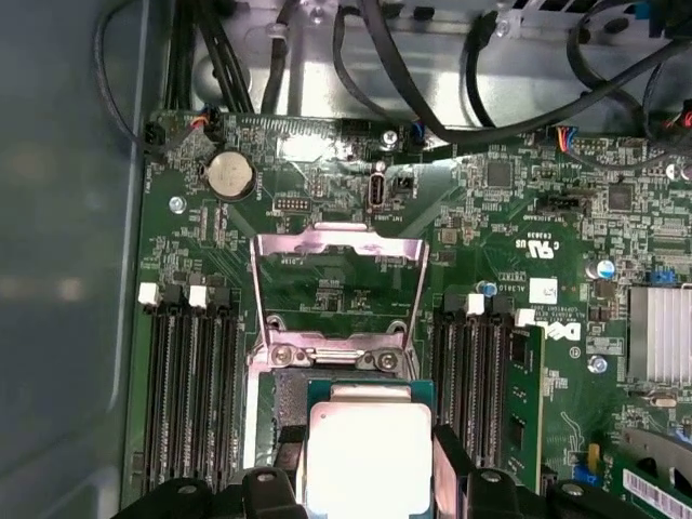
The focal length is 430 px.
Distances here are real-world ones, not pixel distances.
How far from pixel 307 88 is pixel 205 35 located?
0.179 feet

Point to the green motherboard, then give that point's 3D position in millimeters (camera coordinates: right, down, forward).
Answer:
(508, 231), at (76, -15, 198)

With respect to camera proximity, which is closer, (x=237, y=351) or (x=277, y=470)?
(x=277, y=470)

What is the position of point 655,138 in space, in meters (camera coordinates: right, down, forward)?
(0.146, -0.059, 0.199)

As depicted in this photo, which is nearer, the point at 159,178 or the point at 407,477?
the point at 407,477

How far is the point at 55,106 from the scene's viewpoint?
0.135 metres

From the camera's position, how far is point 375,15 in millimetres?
132

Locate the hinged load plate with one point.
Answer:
(337, 243)

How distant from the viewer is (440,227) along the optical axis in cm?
19.7

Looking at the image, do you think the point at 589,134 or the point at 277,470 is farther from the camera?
the point at 589,134

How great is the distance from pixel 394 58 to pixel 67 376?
0.512 ft

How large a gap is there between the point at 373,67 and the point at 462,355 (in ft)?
0.477

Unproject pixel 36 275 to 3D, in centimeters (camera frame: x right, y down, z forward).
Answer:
(-9.4, 0.3, 13.0)

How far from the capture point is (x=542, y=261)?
19.7 cm

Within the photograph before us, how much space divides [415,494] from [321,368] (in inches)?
2.53

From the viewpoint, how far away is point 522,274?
0.646 feet

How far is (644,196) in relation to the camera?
20.0cm

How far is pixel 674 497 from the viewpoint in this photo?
0.471 feet

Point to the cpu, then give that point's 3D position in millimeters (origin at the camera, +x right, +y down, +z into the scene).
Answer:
(367, 460), at (8, 66, 144)

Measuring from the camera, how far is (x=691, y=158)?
201 millimetres
